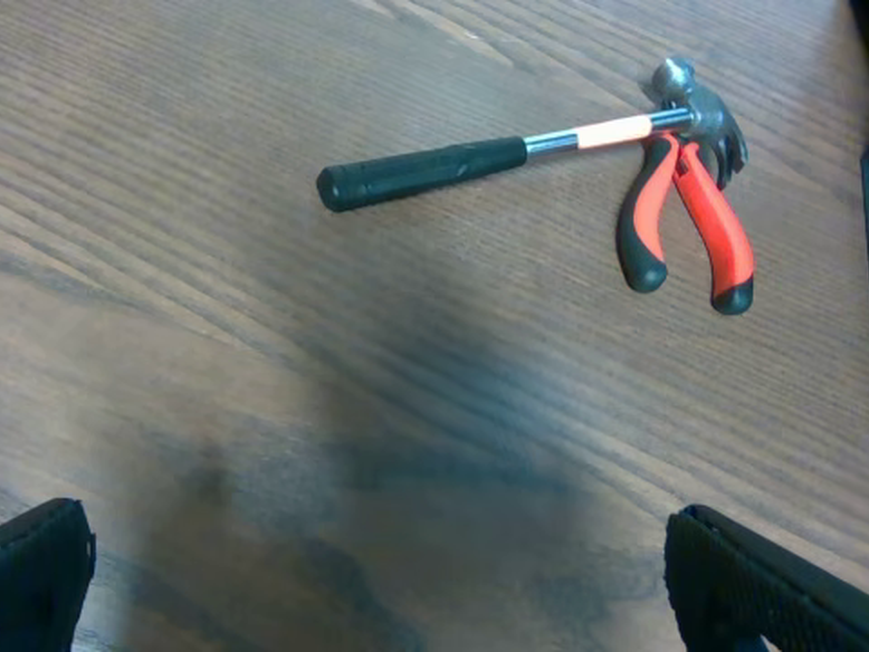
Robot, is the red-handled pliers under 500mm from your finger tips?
yes
